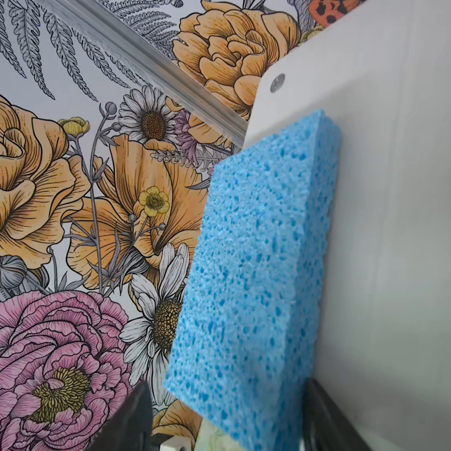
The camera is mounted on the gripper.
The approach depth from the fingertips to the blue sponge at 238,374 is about 11 mm.
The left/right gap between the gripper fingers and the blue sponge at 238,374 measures 4 mm right.
